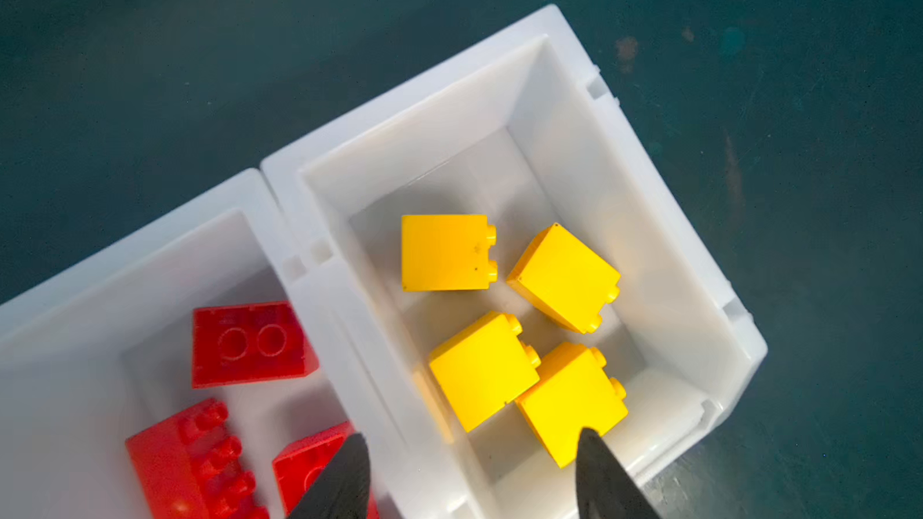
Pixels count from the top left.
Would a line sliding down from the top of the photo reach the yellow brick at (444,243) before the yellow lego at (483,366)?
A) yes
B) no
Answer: A) yes
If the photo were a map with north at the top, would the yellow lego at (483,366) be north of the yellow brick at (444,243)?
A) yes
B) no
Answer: B) no
